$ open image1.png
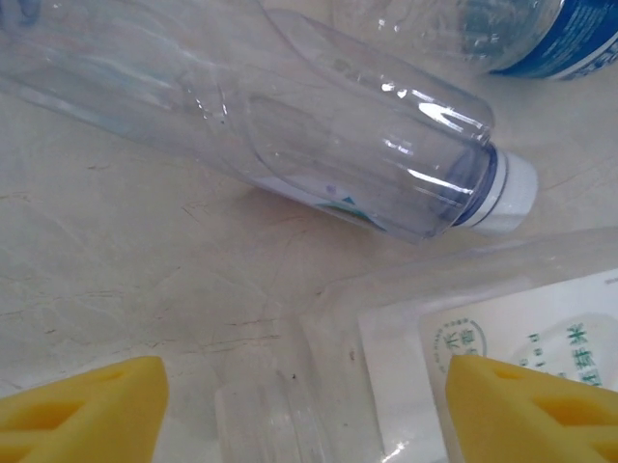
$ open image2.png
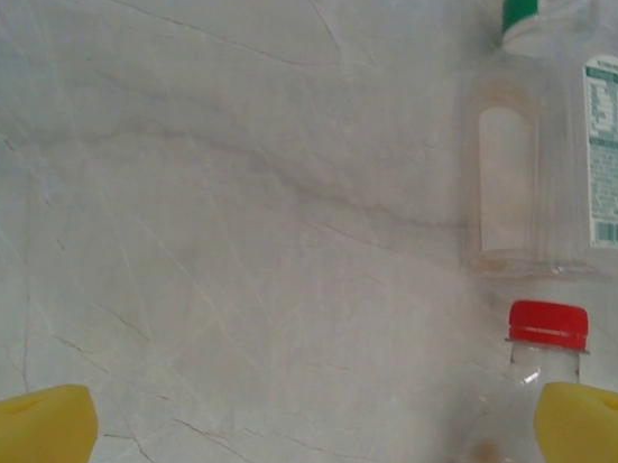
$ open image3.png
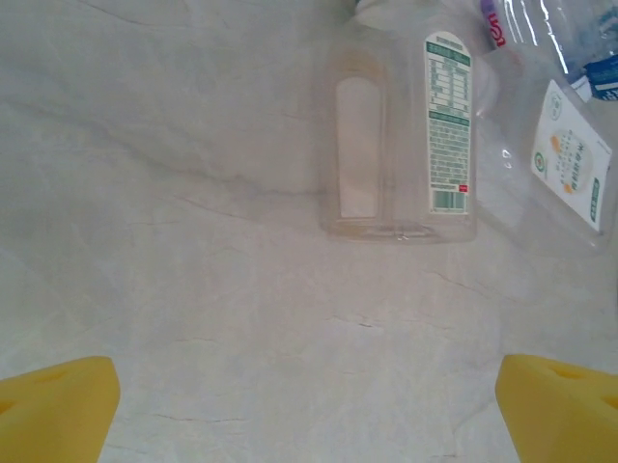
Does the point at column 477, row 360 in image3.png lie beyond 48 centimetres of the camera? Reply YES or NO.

NO.

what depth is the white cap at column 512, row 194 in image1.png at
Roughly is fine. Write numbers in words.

Thirteen centimetres.

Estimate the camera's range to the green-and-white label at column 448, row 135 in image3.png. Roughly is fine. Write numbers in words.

Sixteen centimetres.

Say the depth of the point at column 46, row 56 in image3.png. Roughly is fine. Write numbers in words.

Thirteen centimetres.

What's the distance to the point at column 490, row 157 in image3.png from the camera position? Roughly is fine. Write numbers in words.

Nineteen centimetres.

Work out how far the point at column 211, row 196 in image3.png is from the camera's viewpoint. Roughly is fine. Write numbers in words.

Seventeen centimetres.

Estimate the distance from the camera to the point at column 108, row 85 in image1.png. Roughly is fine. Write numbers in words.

Eleven centimetres.

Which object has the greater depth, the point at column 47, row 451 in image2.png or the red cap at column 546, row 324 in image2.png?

The red cap at column 546, row 324 in image2.png.

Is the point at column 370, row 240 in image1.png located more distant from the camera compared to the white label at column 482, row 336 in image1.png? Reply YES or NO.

YES.

